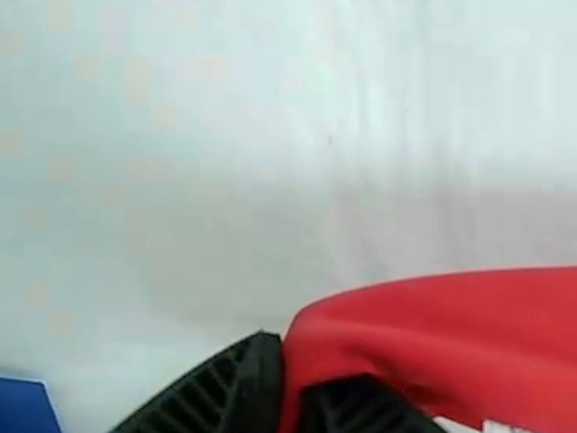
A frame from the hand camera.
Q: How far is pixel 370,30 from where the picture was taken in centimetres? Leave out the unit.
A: 16.3
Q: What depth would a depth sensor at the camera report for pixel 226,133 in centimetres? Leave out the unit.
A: 17.3
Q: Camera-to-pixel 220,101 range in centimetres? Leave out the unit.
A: 17.2
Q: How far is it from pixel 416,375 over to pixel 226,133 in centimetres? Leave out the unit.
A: 7.7
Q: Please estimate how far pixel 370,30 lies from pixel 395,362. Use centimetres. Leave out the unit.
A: 7.8
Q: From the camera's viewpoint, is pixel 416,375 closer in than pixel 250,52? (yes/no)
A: yes
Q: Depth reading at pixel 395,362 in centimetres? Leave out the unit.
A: 12.6
